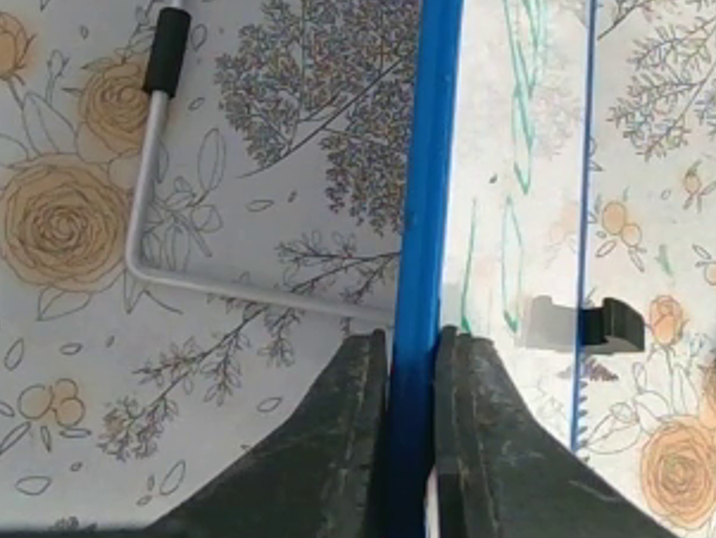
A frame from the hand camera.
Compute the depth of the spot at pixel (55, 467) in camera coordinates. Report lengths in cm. Around 29.5 cm
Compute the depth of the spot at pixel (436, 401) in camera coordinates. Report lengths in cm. Around 11.9 cm
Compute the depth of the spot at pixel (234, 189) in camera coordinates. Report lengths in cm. Around 32.6 cm
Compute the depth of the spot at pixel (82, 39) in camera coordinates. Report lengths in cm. Around 31.4 cm
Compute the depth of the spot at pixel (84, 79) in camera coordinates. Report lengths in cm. Around 31.3 cm
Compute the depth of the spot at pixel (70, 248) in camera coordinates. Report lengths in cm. Around 30.5 cm
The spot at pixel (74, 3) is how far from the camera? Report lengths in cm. Around 31.4 cm
